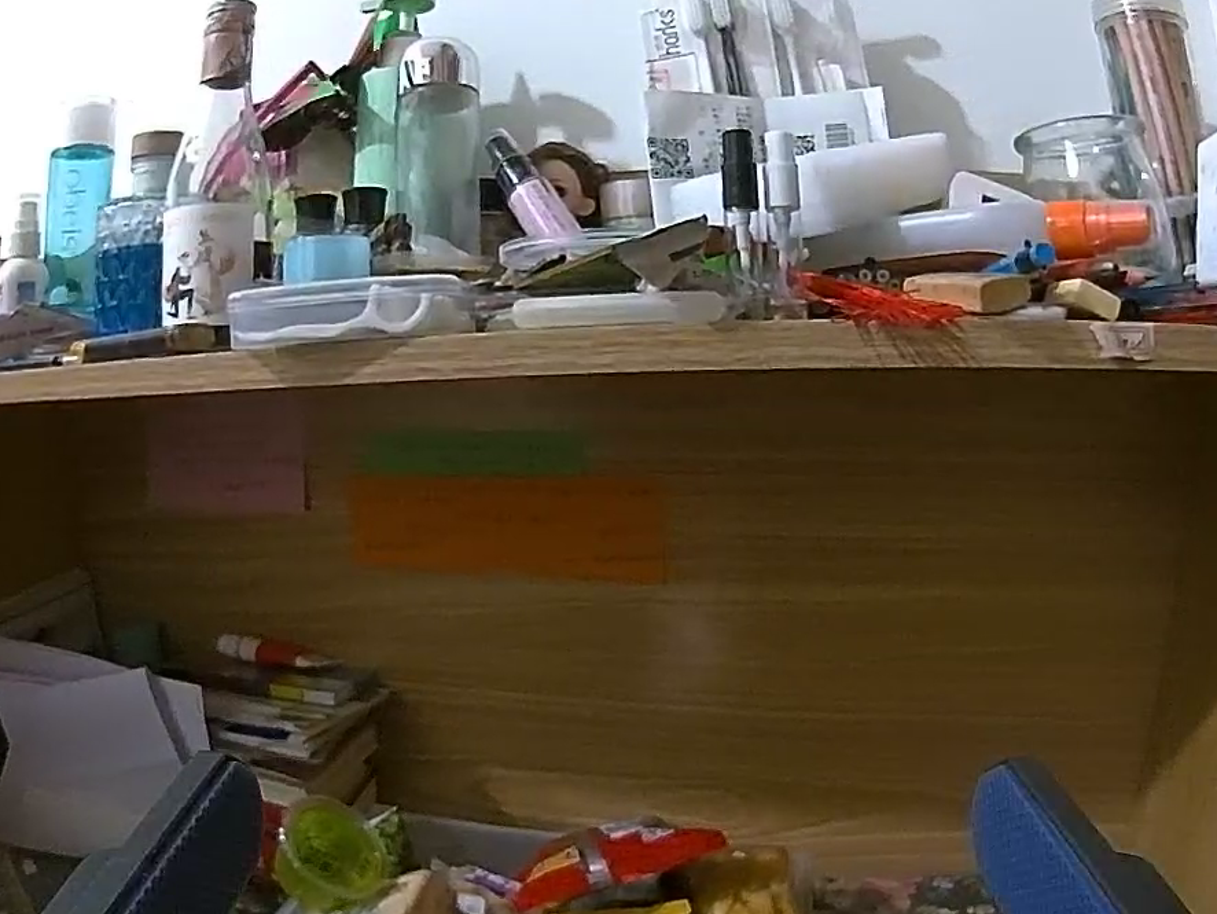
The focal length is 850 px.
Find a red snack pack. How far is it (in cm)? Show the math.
Pixel: (603, 856)
Opposite edges: (517, 884), (699, 828)
Apparent span = √((699 − 517)² + (884 − 828)²) = 190 px
Physical span ≈ 8.2 cm
Distance = focal length × physical span / apparent span = 850 × 8.2 / 190 = 36.7 cm
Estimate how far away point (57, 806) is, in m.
0.442
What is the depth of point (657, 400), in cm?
47.7
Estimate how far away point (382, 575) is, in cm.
53.7
